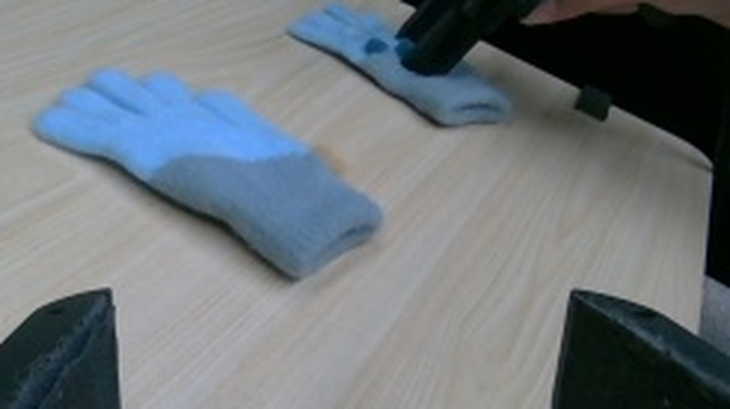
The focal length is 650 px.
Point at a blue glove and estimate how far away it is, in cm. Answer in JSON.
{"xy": [188, 137], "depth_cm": 24.9}
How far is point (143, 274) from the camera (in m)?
0.208
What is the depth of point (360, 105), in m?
0.335
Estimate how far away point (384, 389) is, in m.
0.200
